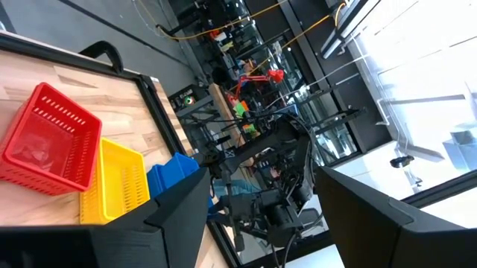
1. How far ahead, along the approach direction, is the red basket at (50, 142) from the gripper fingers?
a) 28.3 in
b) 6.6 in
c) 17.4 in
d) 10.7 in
d
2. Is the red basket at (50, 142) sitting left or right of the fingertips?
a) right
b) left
b
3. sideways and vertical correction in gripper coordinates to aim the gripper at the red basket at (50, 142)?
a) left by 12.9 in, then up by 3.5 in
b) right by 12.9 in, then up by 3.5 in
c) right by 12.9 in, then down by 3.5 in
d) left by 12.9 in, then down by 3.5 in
d
